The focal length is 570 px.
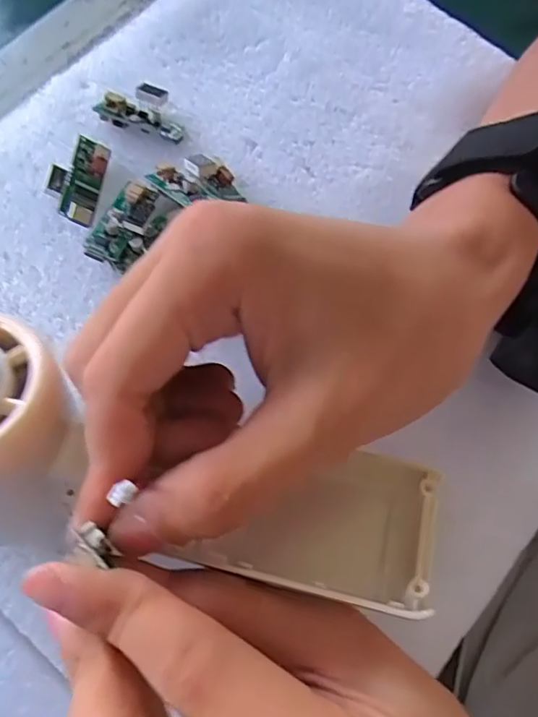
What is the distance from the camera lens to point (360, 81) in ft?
0.891

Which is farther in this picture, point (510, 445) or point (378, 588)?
point (510, 445)

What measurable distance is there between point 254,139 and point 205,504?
0.183 meters

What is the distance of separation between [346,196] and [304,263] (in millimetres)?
124

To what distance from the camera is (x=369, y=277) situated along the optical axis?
0.463ft

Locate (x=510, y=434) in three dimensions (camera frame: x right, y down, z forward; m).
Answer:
(0.099, 0.031, 0.233)

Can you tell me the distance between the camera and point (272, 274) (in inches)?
5.30

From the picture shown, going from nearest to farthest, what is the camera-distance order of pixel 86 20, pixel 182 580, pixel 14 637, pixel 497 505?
pixel 182 580 < pixel 14 637 < pixel 497 505 < pixel 86 20

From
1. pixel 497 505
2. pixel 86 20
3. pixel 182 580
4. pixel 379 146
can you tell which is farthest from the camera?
pixel 86 20

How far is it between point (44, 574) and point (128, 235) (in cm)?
13.5

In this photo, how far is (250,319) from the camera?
0.456 feet

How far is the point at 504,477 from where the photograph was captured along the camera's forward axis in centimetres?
22.5

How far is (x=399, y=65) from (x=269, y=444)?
228 mm

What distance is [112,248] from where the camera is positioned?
222 millimetres

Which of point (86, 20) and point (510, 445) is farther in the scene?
point (86, 20)

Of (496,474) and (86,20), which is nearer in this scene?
(496,474)

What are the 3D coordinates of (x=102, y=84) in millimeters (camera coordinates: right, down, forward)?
(-76, -125, 260)

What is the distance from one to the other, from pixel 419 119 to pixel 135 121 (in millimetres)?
131

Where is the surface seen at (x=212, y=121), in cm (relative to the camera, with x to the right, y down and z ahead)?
(-2.5, -10.7, 25.7)

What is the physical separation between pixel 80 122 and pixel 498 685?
373mm

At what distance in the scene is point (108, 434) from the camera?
0.438 ft

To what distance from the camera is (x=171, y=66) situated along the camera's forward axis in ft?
0.881

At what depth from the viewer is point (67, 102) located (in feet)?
0.838
